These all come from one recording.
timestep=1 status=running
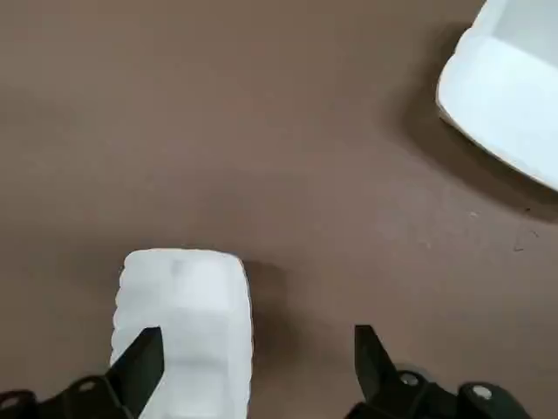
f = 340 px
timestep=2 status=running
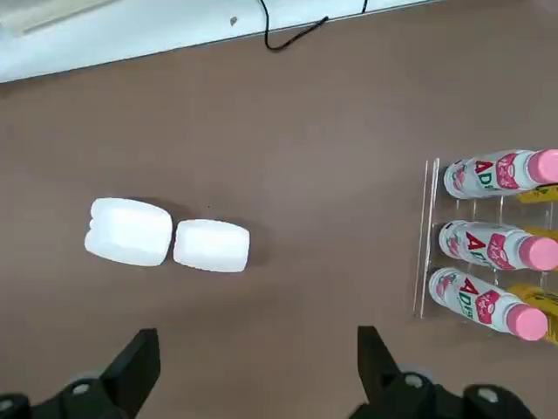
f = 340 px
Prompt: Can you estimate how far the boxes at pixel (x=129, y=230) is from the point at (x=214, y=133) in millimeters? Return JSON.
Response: {"estimate_mm": 231}

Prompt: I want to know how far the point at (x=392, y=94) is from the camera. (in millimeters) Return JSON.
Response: {"estimate_mm": 615}

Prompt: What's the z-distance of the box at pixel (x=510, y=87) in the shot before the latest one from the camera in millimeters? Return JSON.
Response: {"estimate_mm": 237}

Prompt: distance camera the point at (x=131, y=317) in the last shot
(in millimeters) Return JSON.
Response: {"estimate_mm": 635}

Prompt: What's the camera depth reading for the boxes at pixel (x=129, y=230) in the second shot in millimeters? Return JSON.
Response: {"estimate_mm": 589}

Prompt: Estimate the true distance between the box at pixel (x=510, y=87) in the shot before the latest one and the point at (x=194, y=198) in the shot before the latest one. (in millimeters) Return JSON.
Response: {"estimate_mm": 241}

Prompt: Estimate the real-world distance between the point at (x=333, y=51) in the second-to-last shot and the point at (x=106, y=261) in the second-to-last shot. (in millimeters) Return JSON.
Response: {"estimate_mm": 235}

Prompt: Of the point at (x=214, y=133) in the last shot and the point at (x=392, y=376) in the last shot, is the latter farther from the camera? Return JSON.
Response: {"estimate": false}

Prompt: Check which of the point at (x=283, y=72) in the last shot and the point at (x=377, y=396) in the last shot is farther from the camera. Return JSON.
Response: {"estimate": "point at (x=283, y=72) in the last shot"}

